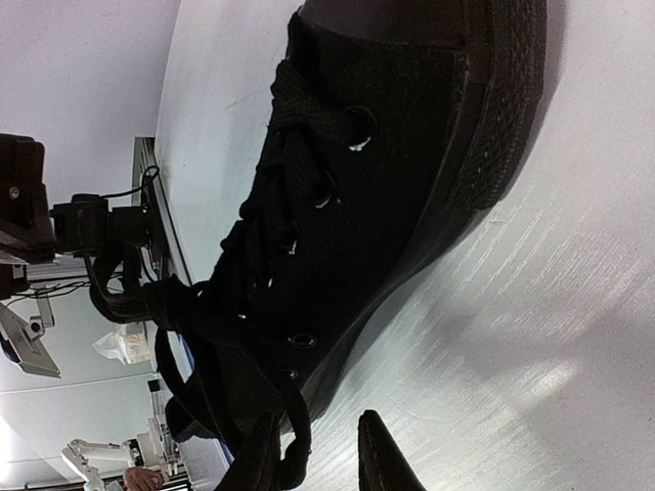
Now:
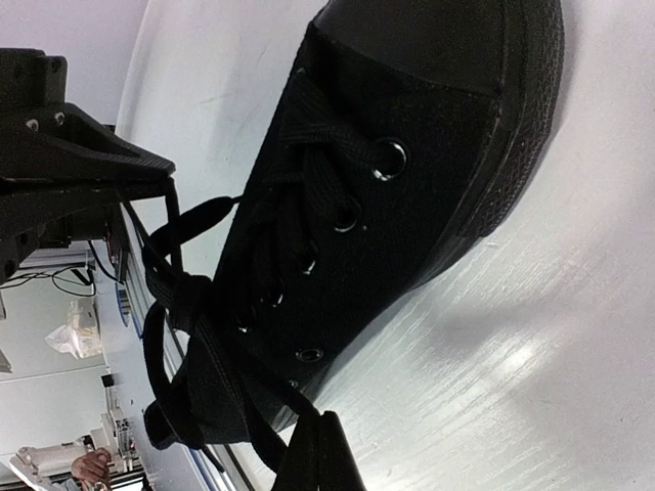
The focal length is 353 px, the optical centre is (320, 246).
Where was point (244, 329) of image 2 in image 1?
[243, 316]
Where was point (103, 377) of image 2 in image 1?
[150, 382]
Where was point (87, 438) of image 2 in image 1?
[133, 442]
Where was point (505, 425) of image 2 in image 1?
[519, 424]
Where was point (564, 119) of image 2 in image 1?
[560, 75]
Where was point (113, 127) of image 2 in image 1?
[152, 139]
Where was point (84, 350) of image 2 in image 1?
[131, 356]
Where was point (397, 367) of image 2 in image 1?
[408, 360]
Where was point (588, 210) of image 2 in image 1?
[597, 172]
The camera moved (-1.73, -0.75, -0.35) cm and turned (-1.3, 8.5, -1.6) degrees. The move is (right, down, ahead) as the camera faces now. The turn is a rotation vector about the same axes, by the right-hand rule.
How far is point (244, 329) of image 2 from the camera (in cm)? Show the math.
Same point in image 1: (243, 316)
Lens distortion: small
Without the rotation = (243, 316) rotated by (1.3, -8.5, 1.6) degrees = (184, 308)
Disparity in x = 184 - 244 = -60 px
Pixels from centre = 184 - 320 = -136 px
Depth = (focal length * move right - pixels from centre * move ahead) / disparity = (353 * (-1.73) - (-136) * (-0.35)) / (-60) = (-610.69 - 47.6) / (-60) = -658.29 / (-60) = 11.0 cm
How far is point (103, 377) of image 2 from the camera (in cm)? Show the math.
Same point in image 1: (150, 382)
Lens distortion: too large to triangulate
Estimated depth ≈ 66.9 cm
